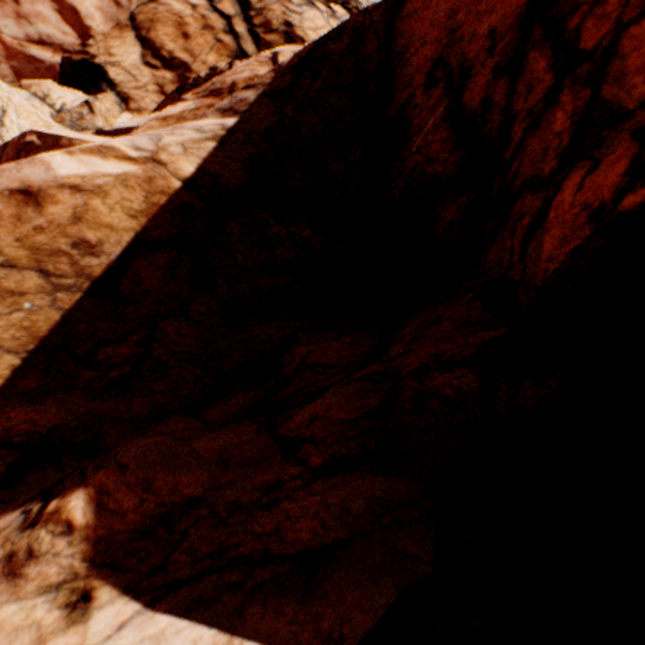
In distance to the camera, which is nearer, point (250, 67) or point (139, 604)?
point (139, 604)

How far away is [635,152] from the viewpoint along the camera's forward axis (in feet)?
18.1

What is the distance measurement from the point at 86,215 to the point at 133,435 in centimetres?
380

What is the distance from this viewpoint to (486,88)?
8.38 metres

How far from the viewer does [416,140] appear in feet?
32.4

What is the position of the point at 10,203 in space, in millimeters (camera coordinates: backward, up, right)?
(-7916, 1868, -4971)

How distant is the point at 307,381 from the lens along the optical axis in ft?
22.4

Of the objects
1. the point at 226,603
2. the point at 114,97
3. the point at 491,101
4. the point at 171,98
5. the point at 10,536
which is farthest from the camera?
the point at 114,97

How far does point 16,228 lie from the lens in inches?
307

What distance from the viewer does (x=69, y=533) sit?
5.05m

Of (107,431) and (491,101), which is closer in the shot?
(107,431)

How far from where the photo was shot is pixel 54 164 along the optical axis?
827cm

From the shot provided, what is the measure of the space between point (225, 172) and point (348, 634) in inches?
322

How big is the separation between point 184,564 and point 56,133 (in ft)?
47.1

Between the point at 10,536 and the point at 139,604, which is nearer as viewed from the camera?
the point at 139,604

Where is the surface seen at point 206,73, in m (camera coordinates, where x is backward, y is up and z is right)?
(-16.92, 8.47, -3.93)

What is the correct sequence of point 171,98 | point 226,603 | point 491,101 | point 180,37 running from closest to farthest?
point 226,603 < point 491,101 < point 171,98 < point 180,37

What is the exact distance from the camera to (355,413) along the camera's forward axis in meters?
5.51

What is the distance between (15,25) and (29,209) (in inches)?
1162

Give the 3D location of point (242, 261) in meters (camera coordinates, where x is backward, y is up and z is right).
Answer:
(-9.24, 1.13, -1.51)

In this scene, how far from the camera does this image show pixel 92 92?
102 ft

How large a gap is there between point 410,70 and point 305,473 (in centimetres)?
911

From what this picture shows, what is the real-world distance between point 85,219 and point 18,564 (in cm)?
531
